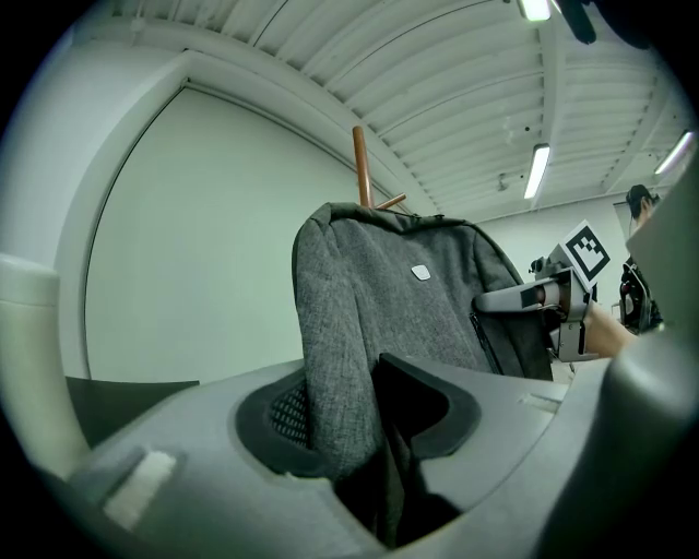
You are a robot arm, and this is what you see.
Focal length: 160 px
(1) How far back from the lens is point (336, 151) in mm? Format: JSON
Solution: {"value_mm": 1334}
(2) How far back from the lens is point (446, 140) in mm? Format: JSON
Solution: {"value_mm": 1418}
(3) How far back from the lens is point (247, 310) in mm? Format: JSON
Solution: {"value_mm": 699}
